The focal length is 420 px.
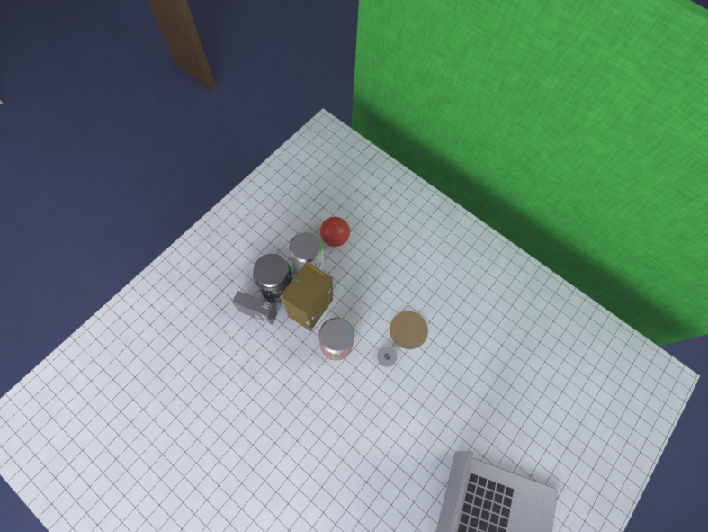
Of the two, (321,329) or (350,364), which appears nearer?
(321,329)

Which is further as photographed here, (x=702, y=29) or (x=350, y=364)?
(x=350, y=364)

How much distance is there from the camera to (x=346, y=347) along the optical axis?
0.852 meters

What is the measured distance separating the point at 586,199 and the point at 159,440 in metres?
1.107

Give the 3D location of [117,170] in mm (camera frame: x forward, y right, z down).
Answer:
(1994, -1121, -451)

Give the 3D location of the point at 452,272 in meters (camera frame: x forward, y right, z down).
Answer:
(1.039, 0.244, 0.016)

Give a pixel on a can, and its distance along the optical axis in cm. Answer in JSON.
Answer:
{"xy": [307, 250], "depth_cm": 92.3}

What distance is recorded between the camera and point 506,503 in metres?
0.850

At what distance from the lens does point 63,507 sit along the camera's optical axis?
0.824 m

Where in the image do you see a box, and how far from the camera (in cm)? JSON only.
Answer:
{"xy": [255, 307], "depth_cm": 90.5}

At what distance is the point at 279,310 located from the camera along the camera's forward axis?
98.5 centimetres

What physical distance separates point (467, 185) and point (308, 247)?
60.6cm

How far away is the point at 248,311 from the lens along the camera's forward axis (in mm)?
932

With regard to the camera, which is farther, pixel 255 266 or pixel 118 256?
pixel 118 256

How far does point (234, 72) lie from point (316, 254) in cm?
174.7

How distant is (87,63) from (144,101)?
40.9 centimetres

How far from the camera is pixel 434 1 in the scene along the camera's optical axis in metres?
0.897

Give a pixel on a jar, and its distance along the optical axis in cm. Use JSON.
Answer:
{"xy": [272, 275], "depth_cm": 89.1}

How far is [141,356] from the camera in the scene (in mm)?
932

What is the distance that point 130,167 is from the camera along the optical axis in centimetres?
200.3
